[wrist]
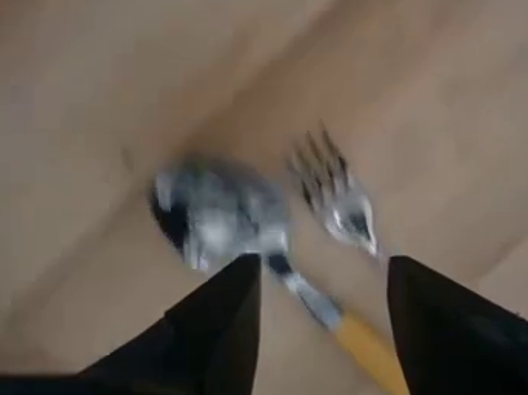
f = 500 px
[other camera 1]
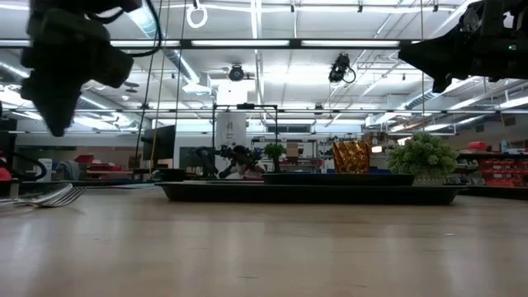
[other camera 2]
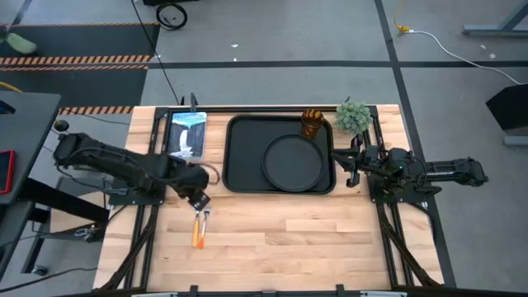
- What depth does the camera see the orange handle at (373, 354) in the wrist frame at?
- 8.8 inches
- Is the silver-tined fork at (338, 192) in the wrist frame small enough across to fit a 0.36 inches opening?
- nope
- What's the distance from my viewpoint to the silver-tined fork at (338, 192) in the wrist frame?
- 7.8 inches
